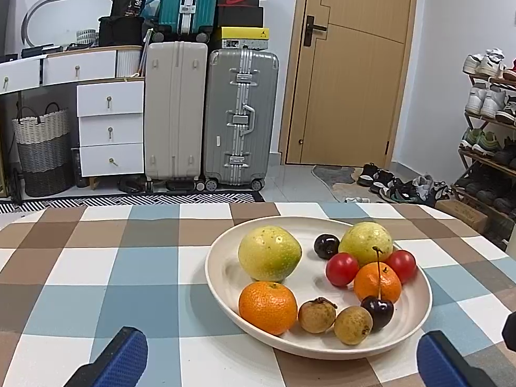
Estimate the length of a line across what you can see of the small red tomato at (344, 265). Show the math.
Real size: about 3.1 cm
Edge pixels: (329, 281), (354, 256)
Apparent size = sqrt((354 - 329)^2 + (281 - 256)^2) = 35 px
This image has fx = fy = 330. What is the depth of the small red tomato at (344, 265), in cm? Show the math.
Depth = focal length * real size / apparent size = 330 * 3.1 / 35 = 29.2 cm
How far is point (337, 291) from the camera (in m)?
0.286
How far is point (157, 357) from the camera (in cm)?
19.9
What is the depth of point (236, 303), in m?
0.255
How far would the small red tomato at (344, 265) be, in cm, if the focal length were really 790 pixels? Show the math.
Depth = focal length * real size / apparent size = 790 * 3.1 / 35 = 70.0 cm
